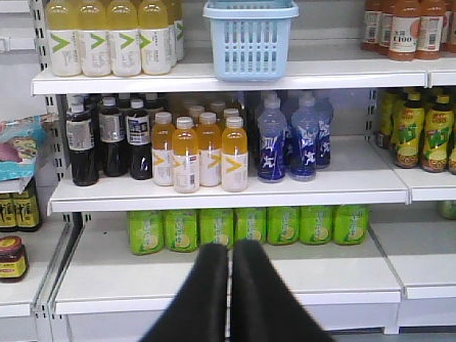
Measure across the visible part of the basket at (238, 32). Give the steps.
Real size ≈ 16.7 cm
Opposite edges: (210, 32), (290, 32)
Size in the image = 290 - 210 = 80 px
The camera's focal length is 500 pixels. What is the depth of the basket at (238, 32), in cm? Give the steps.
Distance from the camera = focal length * real size / size in the image = 500 * 16.7 / 80 = 104.4 cm
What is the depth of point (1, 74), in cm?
142.5
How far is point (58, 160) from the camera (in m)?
1.49
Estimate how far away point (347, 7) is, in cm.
143.3
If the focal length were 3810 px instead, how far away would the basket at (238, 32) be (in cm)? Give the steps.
Distance from the camera = focal length * real size / size in the image = 3810 * 16.7 / 80 = 795.3 cm
